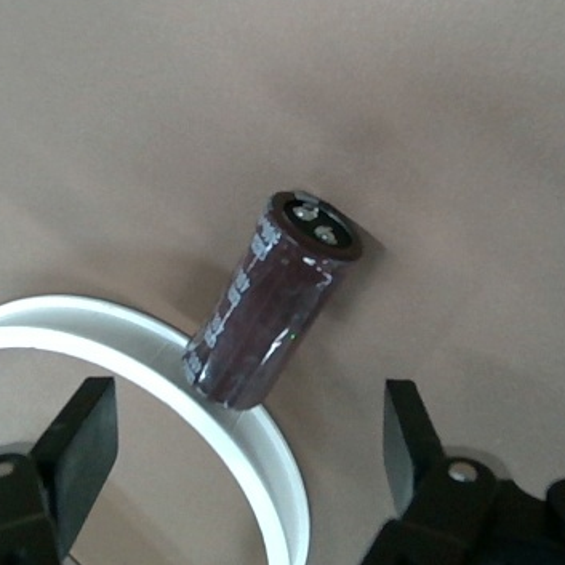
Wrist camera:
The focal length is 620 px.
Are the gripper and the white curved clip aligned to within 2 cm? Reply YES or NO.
NO
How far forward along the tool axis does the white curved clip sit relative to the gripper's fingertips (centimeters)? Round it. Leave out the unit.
3
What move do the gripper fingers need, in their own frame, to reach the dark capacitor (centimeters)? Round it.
right 1 / up 3 / forward 0
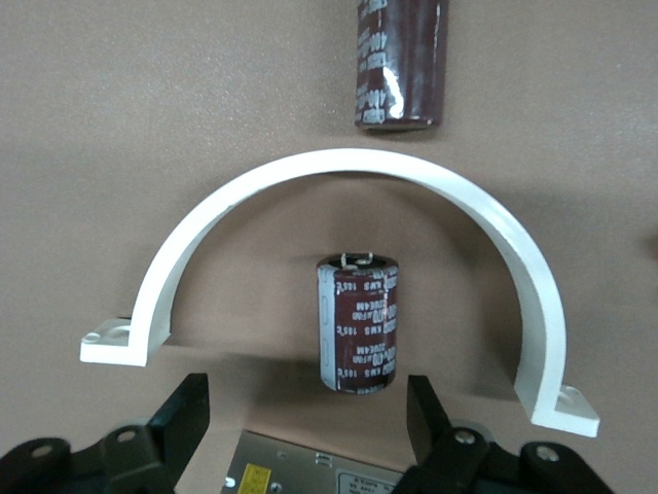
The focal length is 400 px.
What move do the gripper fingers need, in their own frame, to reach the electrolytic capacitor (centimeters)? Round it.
right 2 / up 4 / back 2
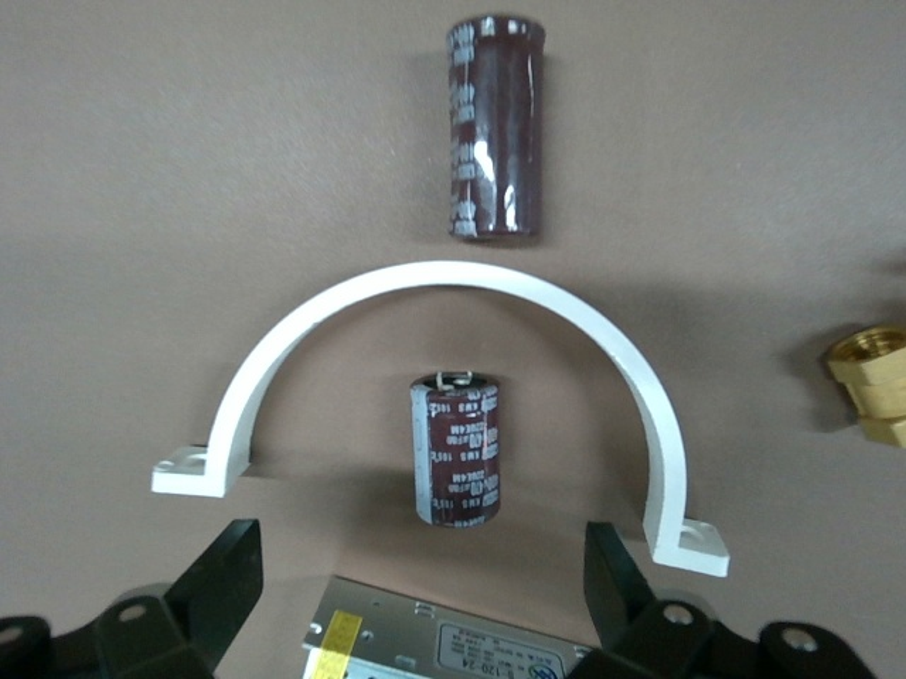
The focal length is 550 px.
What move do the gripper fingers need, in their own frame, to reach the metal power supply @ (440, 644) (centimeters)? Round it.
right 0 / down 5 / forward 3
